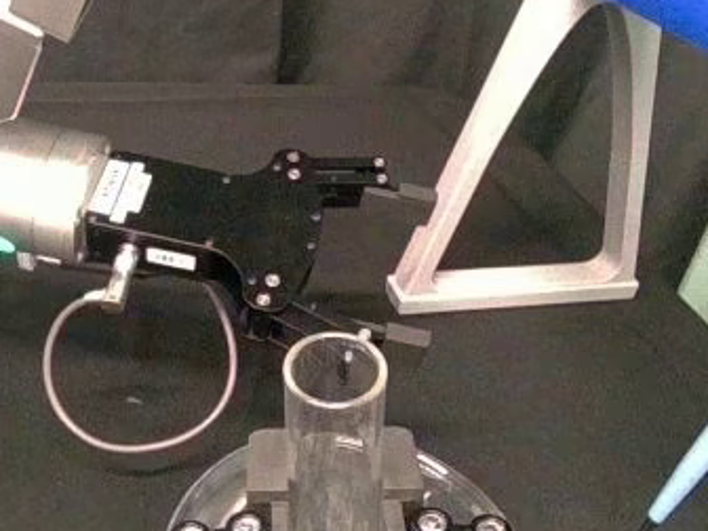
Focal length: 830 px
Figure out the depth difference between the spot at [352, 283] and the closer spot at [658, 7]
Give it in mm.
171 mm
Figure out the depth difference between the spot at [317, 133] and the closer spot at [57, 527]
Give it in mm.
367 mm
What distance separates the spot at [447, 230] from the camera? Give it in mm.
495 mm
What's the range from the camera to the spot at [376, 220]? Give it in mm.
606 mm
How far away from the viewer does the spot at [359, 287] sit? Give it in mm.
540 mm
